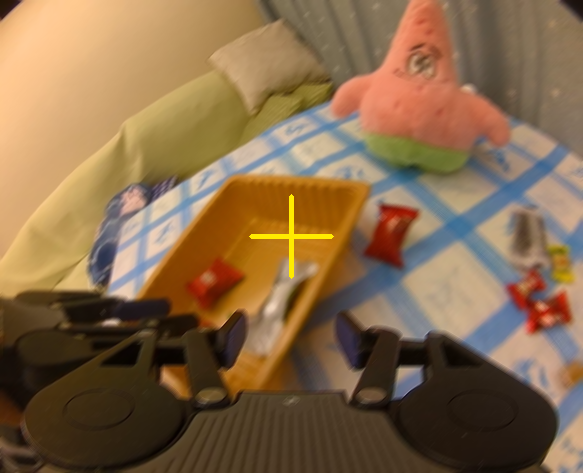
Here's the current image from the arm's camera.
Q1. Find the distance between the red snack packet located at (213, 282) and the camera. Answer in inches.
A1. 12.6 inches

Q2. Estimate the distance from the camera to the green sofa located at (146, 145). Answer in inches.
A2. 44.8 inches

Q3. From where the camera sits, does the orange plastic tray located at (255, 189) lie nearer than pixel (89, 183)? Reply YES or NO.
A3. YES

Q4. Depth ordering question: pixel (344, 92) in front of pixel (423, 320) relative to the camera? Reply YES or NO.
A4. NO

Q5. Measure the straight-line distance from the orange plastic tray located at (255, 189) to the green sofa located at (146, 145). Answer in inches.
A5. 43.6 inches

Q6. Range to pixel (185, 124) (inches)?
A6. 45.5 inches

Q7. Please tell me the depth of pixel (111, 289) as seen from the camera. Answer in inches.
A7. 17.5 inches

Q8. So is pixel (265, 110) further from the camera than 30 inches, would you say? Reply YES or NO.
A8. YES

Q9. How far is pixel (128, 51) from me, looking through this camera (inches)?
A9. 37.6 inches

